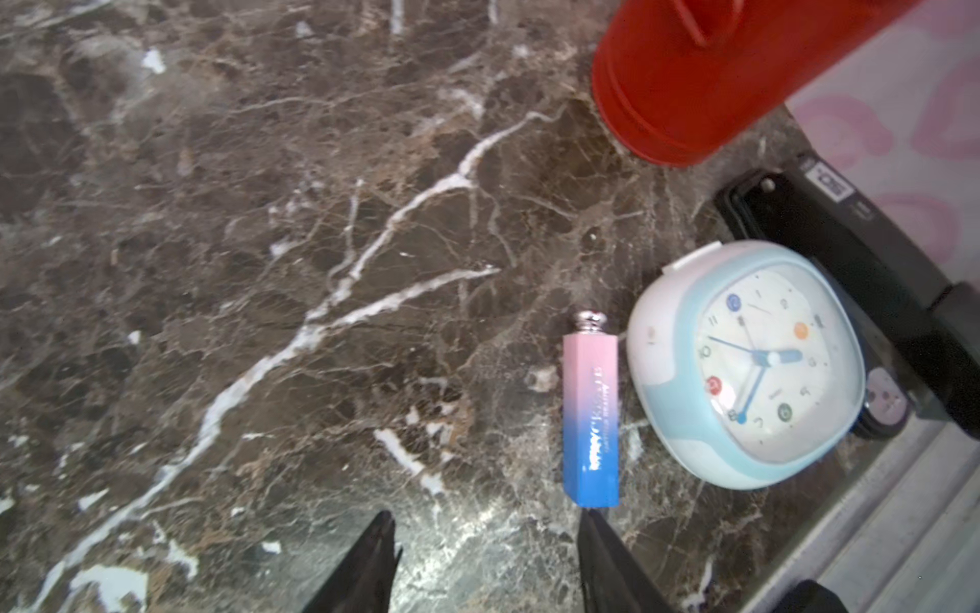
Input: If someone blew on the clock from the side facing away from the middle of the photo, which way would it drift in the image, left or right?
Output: left
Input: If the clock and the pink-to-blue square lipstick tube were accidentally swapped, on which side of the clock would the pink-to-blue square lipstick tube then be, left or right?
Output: right
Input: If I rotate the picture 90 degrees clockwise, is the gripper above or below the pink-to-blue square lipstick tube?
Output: above
